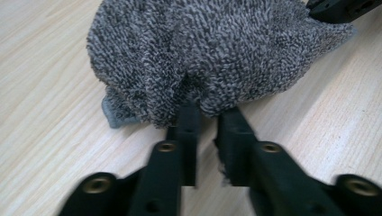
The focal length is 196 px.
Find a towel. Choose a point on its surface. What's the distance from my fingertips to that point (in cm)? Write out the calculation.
Where the fingertips would meet: pixel (207, 121), depth: about 11.4 cm
Towel: pixel (216, 50), depth: about 8.0 cm
Ahead = object depth - fingertip depth = 8.0 - 11.4 = -3.4 cm
Right of the fingertips: about 0.1 cm
Down from the fingertips: about -3.1 cm
Straight-line distance = sqrt(ahead^2 + right^2 + down^2) = sqrt((-3.4)^2 + 0.1^2 + (-3.1)^2) = 4.6 cm
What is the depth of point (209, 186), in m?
0.114
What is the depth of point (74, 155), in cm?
13.0
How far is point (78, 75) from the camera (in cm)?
15.8
